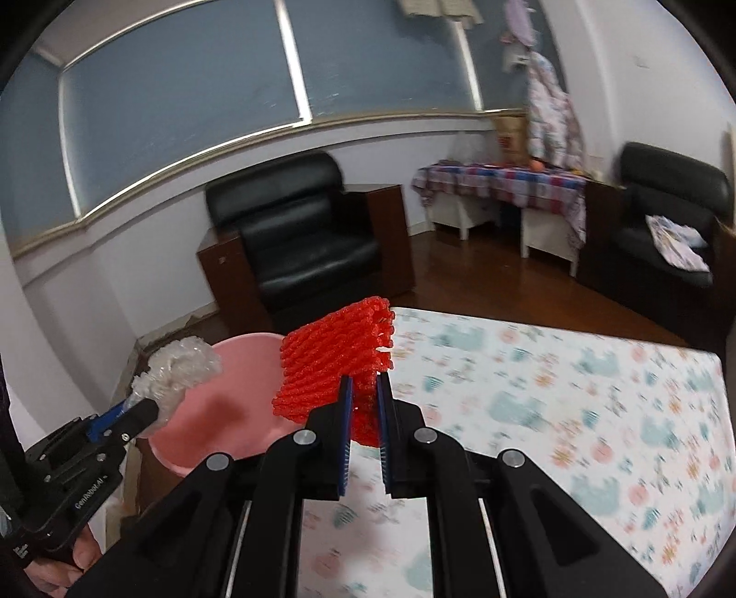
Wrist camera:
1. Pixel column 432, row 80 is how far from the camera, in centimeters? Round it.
164 cm
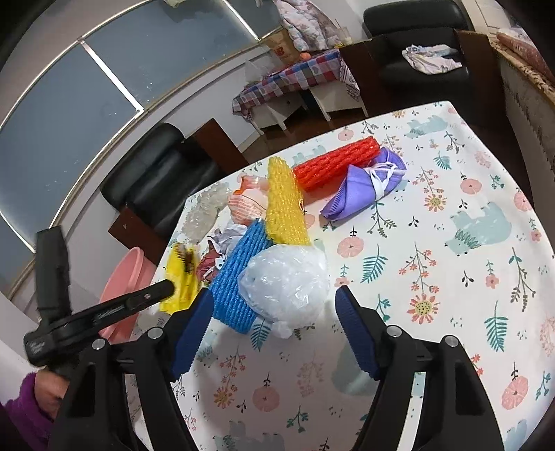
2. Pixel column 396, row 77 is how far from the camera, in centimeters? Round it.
77 cm
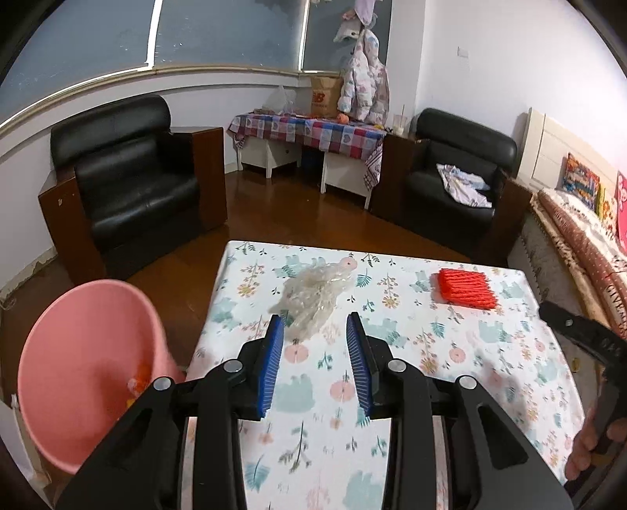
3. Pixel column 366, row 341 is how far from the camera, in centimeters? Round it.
9 cm
